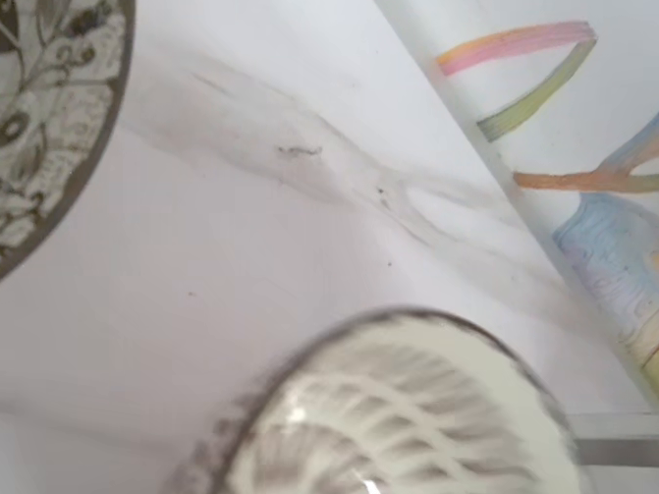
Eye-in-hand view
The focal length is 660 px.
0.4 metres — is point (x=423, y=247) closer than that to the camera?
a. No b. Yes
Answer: b. Yes
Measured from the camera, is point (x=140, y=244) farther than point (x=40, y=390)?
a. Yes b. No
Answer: a. Yes
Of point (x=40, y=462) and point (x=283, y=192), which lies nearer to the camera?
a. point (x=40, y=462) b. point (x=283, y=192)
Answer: a. point (x=40, y=462)
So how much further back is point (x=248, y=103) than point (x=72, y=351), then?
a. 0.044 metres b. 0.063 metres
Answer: b. 0.063 metres
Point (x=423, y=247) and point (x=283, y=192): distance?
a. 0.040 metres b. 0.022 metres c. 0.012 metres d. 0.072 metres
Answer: d. 0.072 metres
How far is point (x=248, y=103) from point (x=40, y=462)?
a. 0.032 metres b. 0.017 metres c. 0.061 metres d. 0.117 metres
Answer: d. 0.117 metres
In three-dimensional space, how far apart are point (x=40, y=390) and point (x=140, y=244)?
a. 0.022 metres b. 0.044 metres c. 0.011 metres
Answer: b. 0.044 metres
